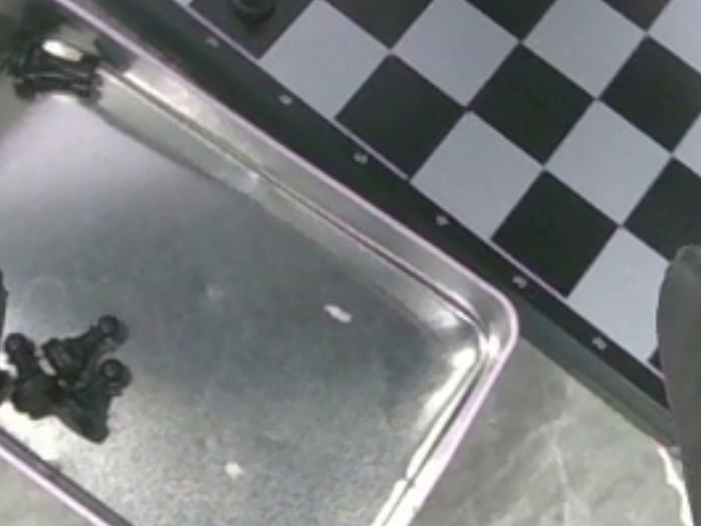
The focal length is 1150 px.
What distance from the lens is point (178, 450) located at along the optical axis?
366 mm

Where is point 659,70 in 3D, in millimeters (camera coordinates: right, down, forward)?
(107, -67, 389)

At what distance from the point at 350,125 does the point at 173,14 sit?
0.233 feet

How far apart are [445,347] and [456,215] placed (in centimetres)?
4.3

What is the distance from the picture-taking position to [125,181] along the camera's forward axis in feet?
1.250

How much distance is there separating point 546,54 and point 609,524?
0.156 meters

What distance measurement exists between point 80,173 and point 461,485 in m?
0.160

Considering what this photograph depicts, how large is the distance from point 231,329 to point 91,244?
0.054 meters

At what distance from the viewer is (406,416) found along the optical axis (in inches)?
14.68

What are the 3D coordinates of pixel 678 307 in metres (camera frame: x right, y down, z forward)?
(0.040, 0.005, 0.140)

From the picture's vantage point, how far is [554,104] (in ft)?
1.258

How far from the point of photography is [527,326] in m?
0.371

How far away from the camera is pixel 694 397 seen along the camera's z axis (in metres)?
0.134

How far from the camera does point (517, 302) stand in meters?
0.369

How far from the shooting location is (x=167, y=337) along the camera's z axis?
373mm

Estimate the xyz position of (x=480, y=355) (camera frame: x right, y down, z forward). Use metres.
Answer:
(0.042, 0.029, 0.372)

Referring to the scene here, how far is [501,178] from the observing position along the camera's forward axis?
1.237ft

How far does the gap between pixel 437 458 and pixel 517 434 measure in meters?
0.056

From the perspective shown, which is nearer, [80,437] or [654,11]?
[80,437]
